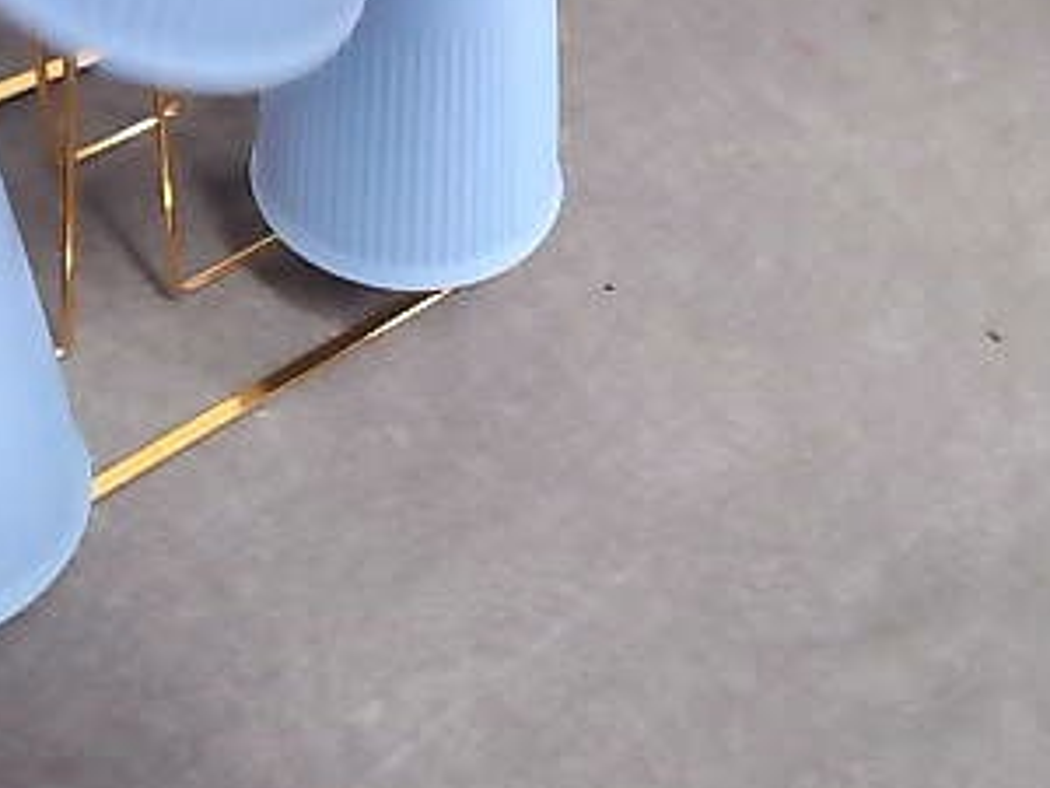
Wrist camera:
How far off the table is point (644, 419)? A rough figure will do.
Its height is 0 centimetres.
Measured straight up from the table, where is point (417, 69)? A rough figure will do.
Its height is 11 centimetres.
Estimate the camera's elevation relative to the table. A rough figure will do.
The camera is at 35 centimetres.
